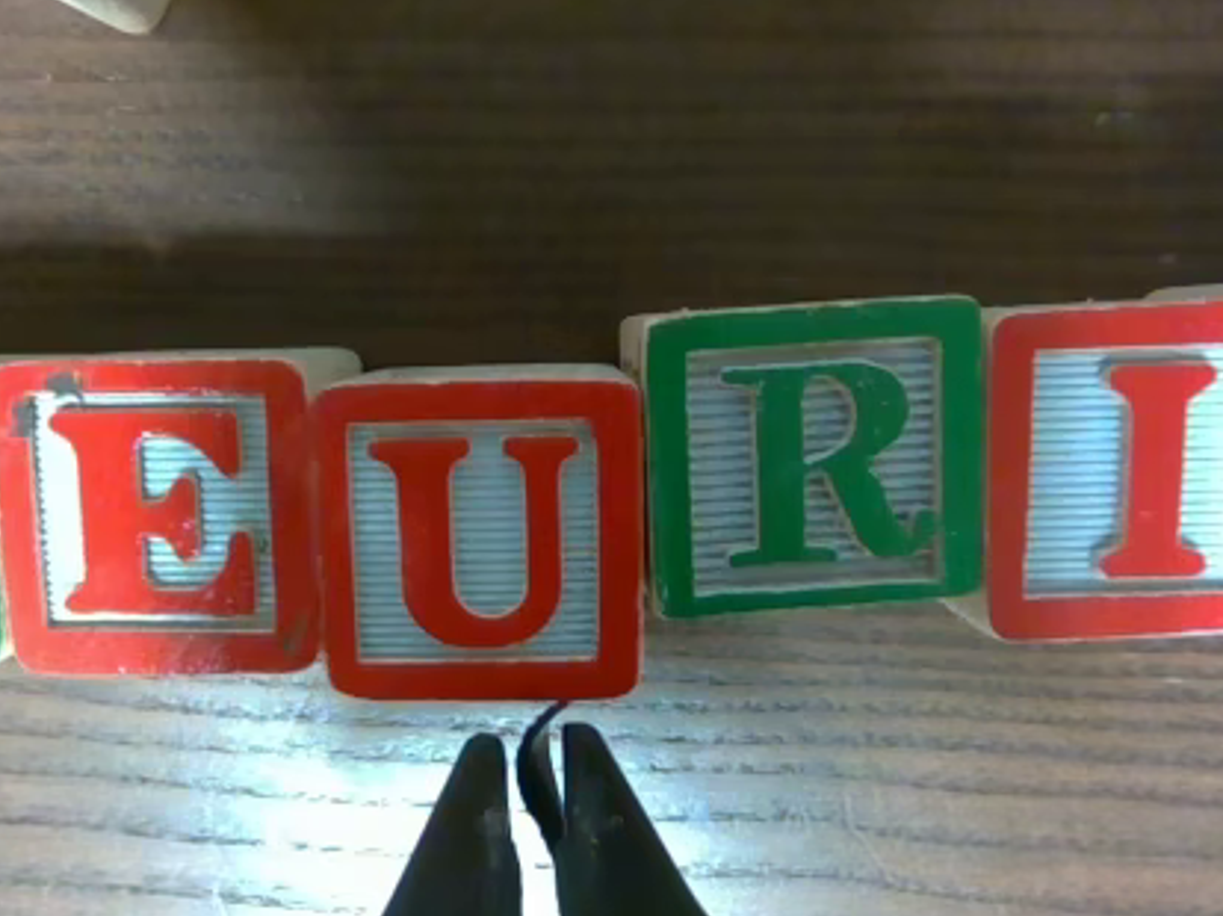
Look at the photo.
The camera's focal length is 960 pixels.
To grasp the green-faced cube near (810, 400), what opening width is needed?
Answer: Approximately 0.029 m
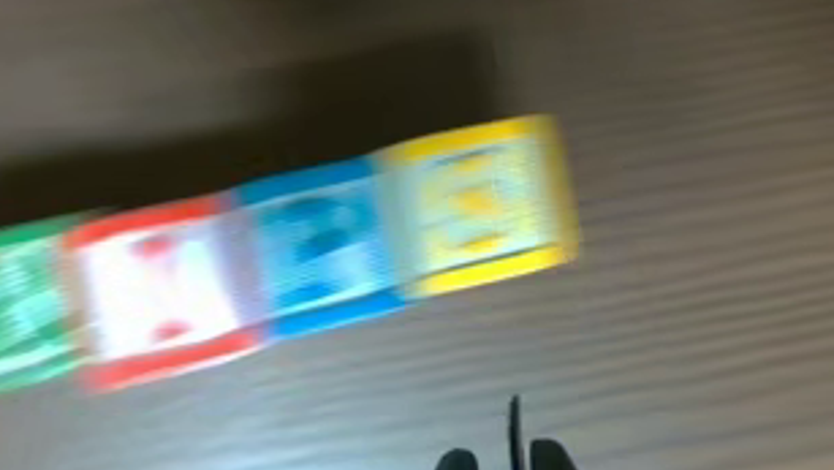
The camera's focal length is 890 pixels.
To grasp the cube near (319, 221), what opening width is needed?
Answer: Approximately 0.024 m
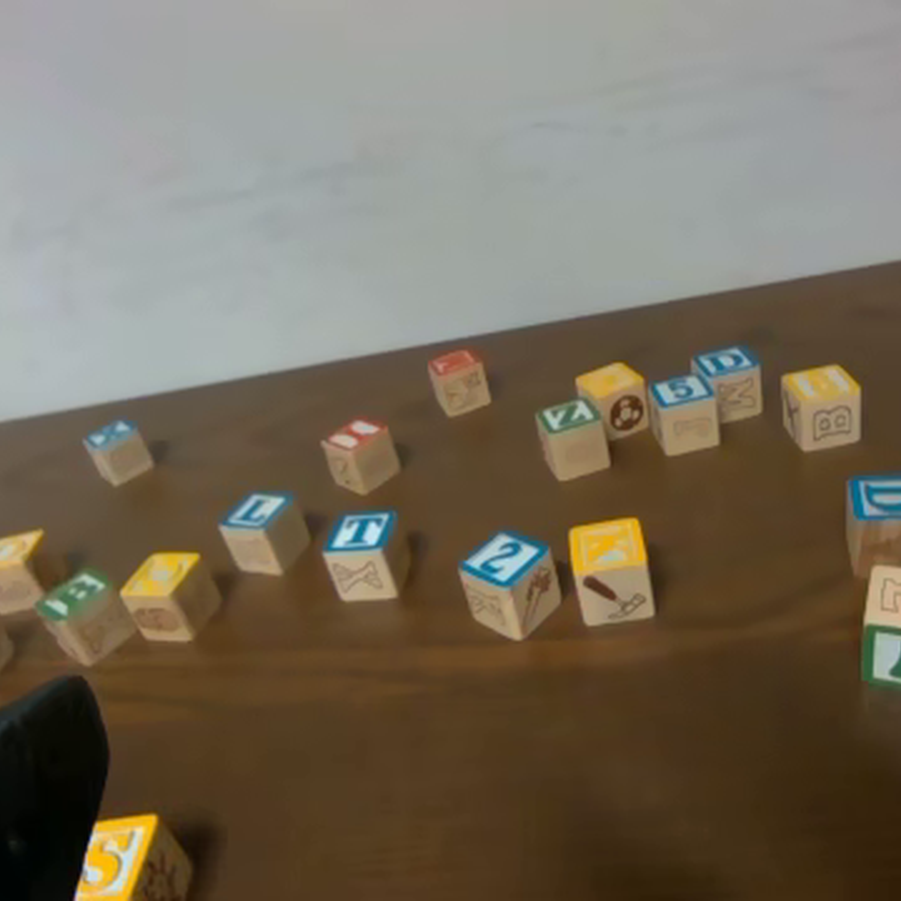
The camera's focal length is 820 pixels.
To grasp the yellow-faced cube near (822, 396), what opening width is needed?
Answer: Approximately 0.037 m
